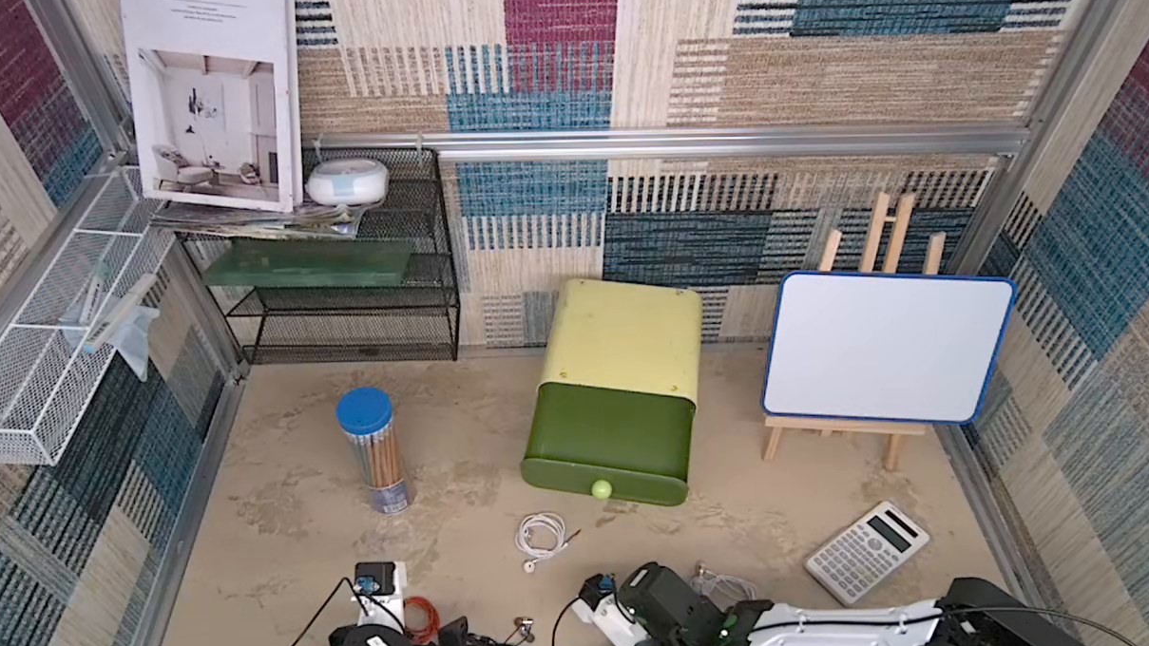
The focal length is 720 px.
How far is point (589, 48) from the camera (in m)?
0.88
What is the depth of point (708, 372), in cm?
119.8
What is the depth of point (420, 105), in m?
0.94
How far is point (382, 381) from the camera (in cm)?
120.0
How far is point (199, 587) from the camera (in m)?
0.96
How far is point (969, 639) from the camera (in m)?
0.52
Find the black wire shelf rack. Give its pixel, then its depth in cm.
(366, 270), 95.5 cm
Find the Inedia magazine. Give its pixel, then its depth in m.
(212, 22), 0.772 m
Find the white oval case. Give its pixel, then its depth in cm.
(346, 180), 88.3 cm
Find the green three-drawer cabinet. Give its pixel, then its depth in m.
(613, 412), 0.916 m
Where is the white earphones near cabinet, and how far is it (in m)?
(540, 534), 1.004 m
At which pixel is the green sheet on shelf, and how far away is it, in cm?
(251, 264), 100.2 cm
